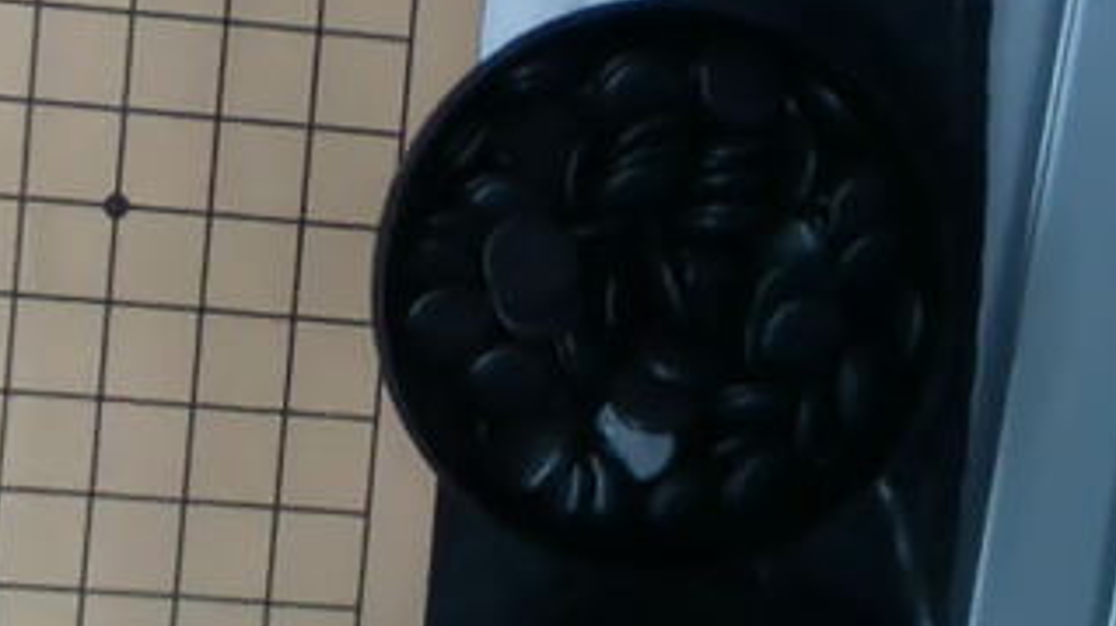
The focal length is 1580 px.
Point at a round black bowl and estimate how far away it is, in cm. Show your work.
Pixel: (662, 306)
Edges: (394, 182), (930, 396)
Apparent size = sqrt((930 - 394)^2 + (396 - 182)^2) = 577 px
Actual size ≈ 13.0 cm
Depth = focal length * actual size / apparent size = 1580 * 13.0 / 577 = 35.6 cm
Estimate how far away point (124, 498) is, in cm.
38.8
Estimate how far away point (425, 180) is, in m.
0.351
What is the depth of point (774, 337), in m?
0.358
